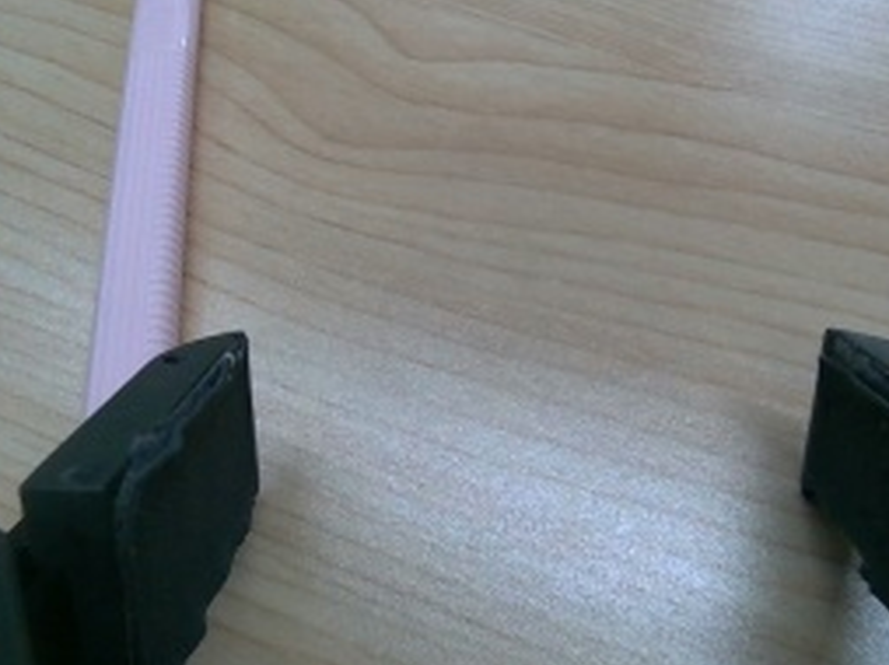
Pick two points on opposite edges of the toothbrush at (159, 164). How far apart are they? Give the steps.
Actual span ≈ 1.2 cm
Opposite edges: (118, 159), (187, 168)
Span in pixels = √((187 − 118)² + (168 − 159)²) = 70 px
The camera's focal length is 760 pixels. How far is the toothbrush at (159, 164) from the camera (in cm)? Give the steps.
Distance from the camera = focal length × actual span / span in pixels = 760 × 1.2 / 70 = 13.0 cm
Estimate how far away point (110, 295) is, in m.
0.122
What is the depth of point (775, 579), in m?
0.100
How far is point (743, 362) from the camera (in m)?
0.115
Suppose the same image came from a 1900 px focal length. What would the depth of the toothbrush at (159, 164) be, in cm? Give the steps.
Distance from the camera = focal length × actual span / span in pixels = 1900 × 1.2 / 70 = 32.6 cm
